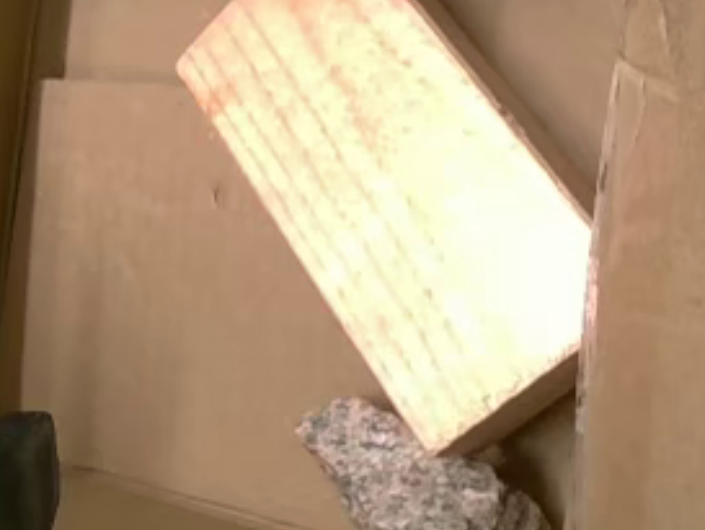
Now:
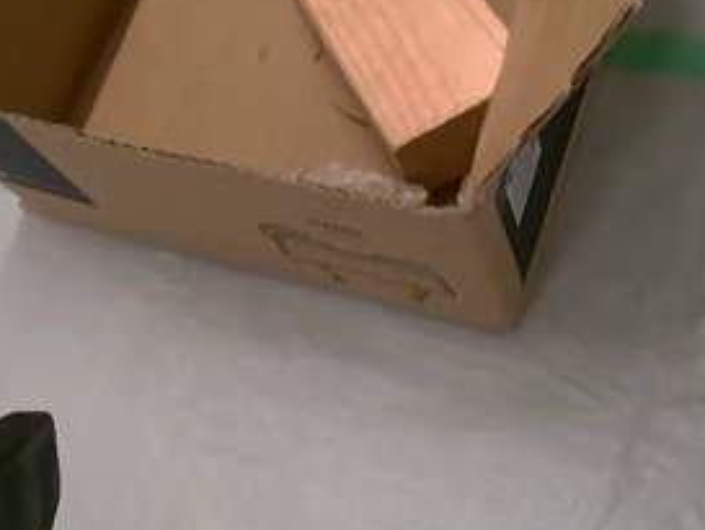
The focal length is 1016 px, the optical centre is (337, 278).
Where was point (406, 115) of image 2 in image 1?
[436, 396]
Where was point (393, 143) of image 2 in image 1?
[426, 443]
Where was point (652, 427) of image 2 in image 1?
out of view
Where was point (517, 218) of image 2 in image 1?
out of view
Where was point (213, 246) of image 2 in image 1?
out of view
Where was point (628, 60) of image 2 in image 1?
out of view
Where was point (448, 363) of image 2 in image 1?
out of view
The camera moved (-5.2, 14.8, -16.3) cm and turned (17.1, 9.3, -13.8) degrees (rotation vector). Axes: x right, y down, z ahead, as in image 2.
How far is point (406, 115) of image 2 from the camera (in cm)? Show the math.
Same point in image 1: (436, 396)
Lens distortion: small
Without the rotation = (436, 396) rotated by (-17.1, -9.3, 13.8) degrees = (200, 724)
Shift in y = 724 - 115 = 609 px
Pixels from centre = 724 - 278 = 446 px
Depth = (focal length · move down - pixels from centre · move ahead) / shift = (1016 · 14.8 - 446 · (-16.3)) / 609 = (15036.8 - (-7269.8)) / 609 = 22306.6 / 609 = 36.6 cm
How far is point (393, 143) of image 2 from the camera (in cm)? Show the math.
Same point in image 1: (426, 443)
Lens distortion: small
Without the rotation = (426, 443) rotated by (-17.1, -9.3, 13.8) degrees = (176, 777)
Shift in y = 777 - 143 = 634 px
Pixels from centre = 777 - 278 = 499 px
Depth = (focal length · move down - pixels from centre · move ahead) / shift = (1016 · 14.8 - 499 · (-16.3)) / 634 = (15036.8 - (-8133.7)) / 634 = 23170.5 / 634 = 36.5 cm
